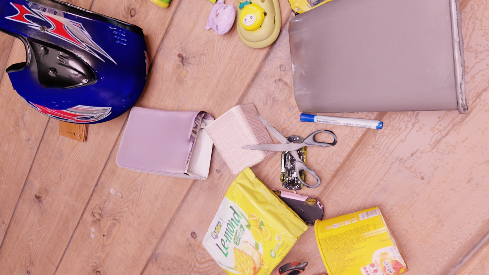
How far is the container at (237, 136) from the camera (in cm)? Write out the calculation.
Edges: (226, 111), (256, 164)
Real span ≈ 11.9 cm
Span in pixels = sqrt((256 - 226)^2 + (164 - 111)^2) = 61 px
Focal length ≈ 350 px
Distance from the camera = focal length * real span / span in pixels = 350 * 11.9 / 61 = 68.3 cm
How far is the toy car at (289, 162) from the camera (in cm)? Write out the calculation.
Edges: (295, 135), (291, 190)
Real span ≈ 10.6 cm
Span in pixels = sqrt((295 - 291)^2 + (190 - 135)^2) = 55 px
Distance from the camera = focal length * real span / span in pixels = 350 * 10.6 / 55 = 67.5 cm
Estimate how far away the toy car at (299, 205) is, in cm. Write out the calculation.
Edges: (275, 189), (313, 225)
Real span ≈ 10.0 cm
Span in pixels = sqrt((313 - 275)^2 + (225 - 189)^2) = 52 px
Distance from the camera = focal length * real span / span in pixels = 350 * 10.0 / 52 = 67.3 cm
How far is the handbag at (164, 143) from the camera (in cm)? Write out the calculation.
Edges: (119, 144), (213, 144)
Real span ≈ 20.4 cm
Span in pixels = 213 - 119 = 94 px
Distance from the camera = focal length * real span / span in pixels = 350 * 20.4 / 94 = 76.0 cm
